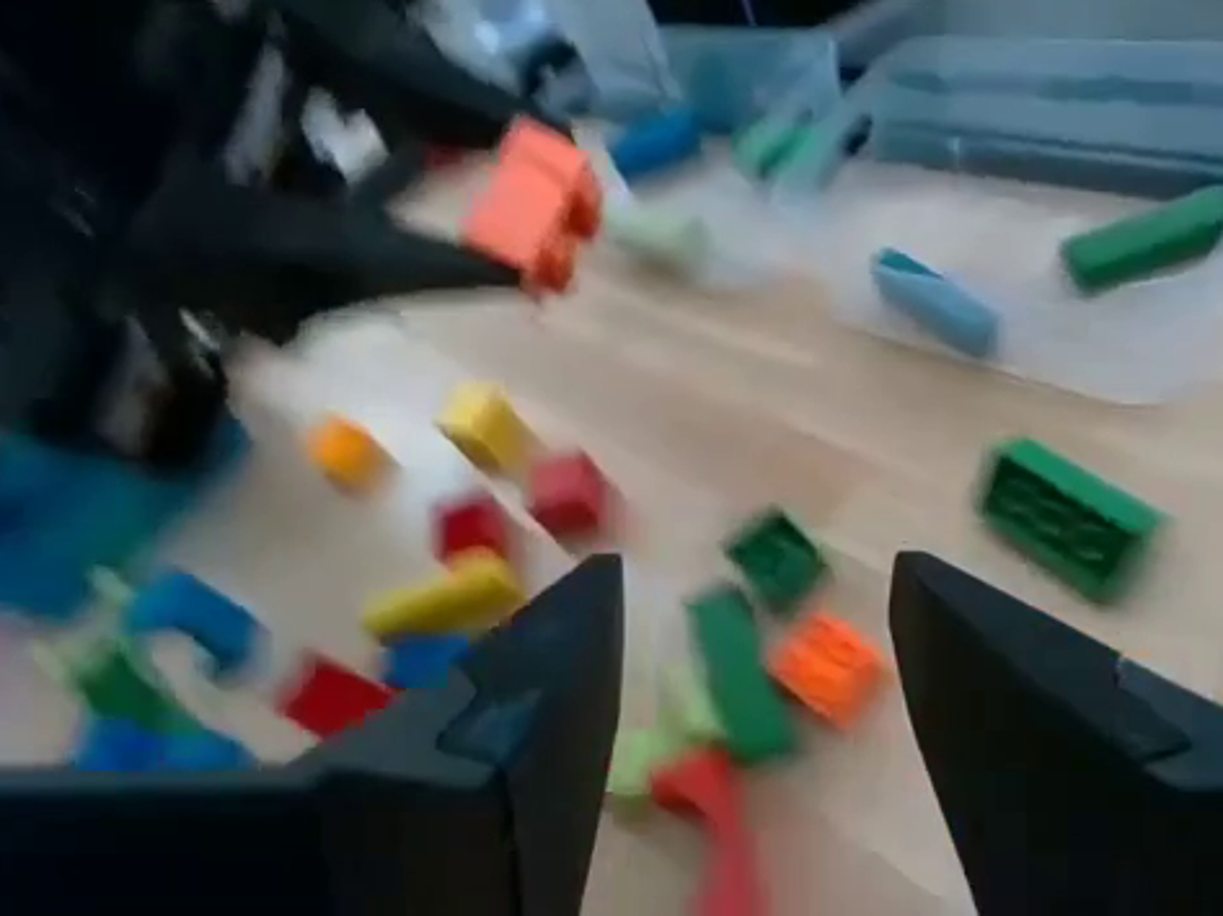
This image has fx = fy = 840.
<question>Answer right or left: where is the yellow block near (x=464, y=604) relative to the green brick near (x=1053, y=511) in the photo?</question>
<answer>left</answer>
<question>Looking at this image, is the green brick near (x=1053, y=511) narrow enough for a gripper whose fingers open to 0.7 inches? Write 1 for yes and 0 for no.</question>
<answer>0</answer>
